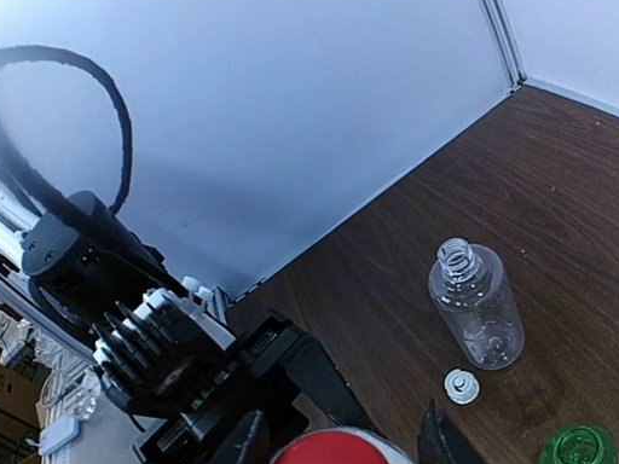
the white cap @ (462,384)-to-point at (56,119) depth gap = 13.0 cm.
3D dist the white cap @ (462,384) to the point at (181,80) = 53.1 cm.
distance from the point at (64,222) to the point at (56,119) = 43.3 cm.
depth reading for the point at (99,126) = 53.3 cm.
the point at (64,222) observed depth = 18.3 cm.
the point at (58,245) z-depth = 17.4 cm.
depth to the point at (498,111) = 66.0 cm.
